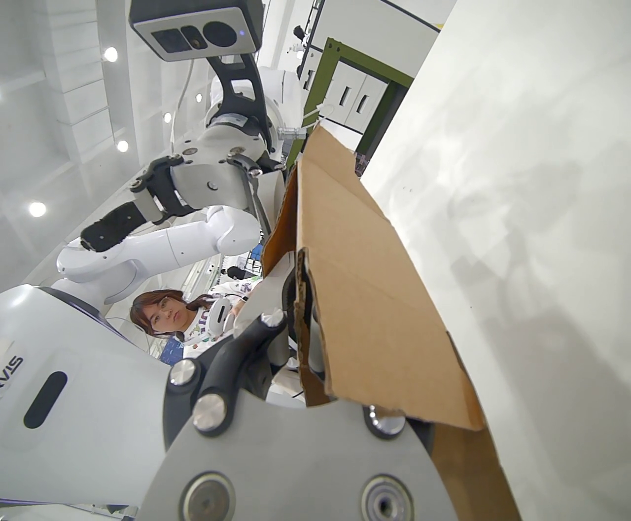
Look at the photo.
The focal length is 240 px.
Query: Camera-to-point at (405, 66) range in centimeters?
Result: around 110.0 centimetres
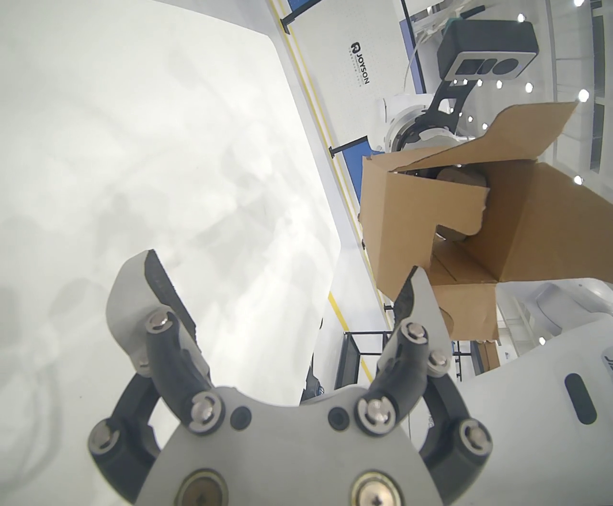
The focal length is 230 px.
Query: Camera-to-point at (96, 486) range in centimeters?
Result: around 14.0 centimetres
